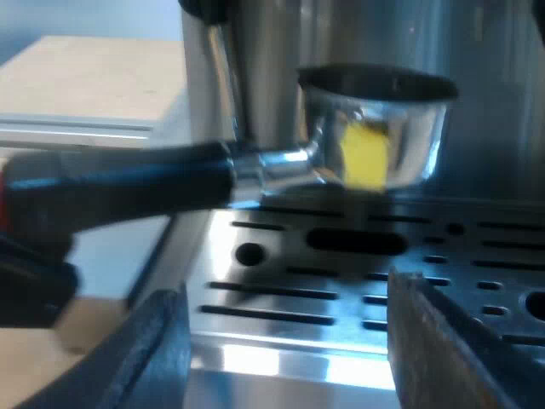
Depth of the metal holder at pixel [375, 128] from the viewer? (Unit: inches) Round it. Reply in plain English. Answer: 7 in.
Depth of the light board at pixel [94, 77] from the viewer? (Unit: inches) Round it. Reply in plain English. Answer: 24 in.
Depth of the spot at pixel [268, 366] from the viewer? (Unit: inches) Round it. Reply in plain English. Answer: 9 in.
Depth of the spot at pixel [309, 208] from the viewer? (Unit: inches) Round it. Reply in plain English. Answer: 12 in.
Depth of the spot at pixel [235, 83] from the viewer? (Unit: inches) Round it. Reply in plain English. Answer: 11 in.
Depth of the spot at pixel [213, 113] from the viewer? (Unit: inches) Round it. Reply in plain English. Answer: 12 in.
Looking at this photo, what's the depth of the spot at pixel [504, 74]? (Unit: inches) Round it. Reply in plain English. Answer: Depth: 10 in.
